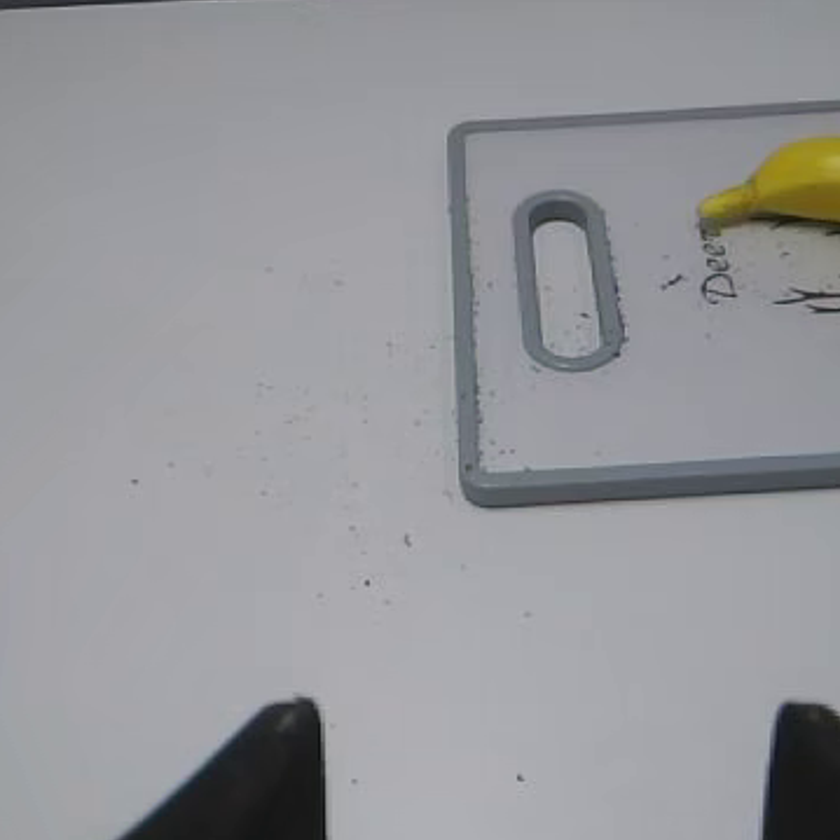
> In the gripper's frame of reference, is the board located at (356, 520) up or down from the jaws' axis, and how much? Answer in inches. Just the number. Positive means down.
3.4
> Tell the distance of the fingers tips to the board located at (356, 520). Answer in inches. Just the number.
12.1
